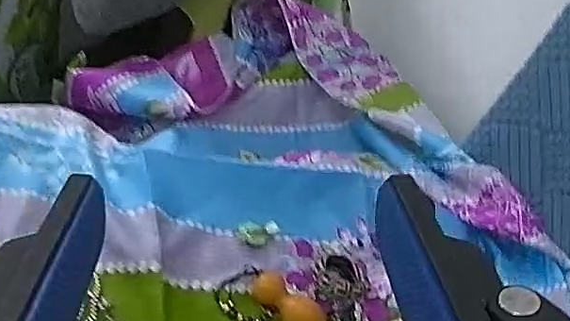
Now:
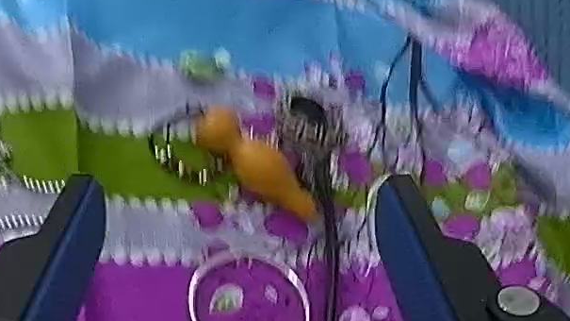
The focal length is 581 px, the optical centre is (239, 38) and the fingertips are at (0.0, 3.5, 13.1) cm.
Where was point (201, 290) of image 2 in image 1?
out of view
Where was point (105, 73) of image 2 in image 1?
[182, 243]
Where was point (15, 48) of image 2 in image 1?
[112, 225]
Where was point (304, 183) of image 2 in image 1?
out of view
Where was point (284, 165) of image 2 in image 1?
[318, 312]
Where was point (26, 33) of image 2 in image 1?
[120, 212]
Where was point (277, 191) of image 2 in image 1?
out of view
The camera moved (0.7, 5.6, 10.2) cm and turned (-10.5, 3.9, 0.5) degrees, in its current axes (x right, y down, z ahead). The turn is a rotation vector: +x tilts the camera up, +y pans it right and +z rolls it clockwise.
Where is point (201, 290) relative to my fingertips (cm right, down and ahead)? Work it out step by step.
Same point in image 1: out of view, so can't triangulate
Depth ~ 27.5 cm
Right of the camera ~ -1.9 cm
Down from the camera ~ 12.8 cm
From the fingertips = (right, down, depth) - fingertips = (-1.9, 12.8, 27.5) - (0.0, 3.5, 13.1) = (-1.9, 9.3, 14.4) cm
Between the fingers? no
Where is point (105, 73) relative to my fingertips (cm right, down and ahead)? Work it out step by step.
Same point in image 1: (182, 243)
Lens distortion: too large to triangulate
Depth ~ 34.1 cm
Right of the camera = (x - centre x) * depth / focal length = (105 - 239) * 34.1 / 581 = -7.9 cm
Down from the camera = (y - centre y) * depth / focal length = (73 - 38) * 34.1 / 581 = 2.1 cm
From the fingertips = (right, down, depth) - fingertips = (-7.9, 2.1, 34.1) - (0.0, 3.5, 13.1) = (-7.9, -1.4, 21.0) cm
Between the fingers? no
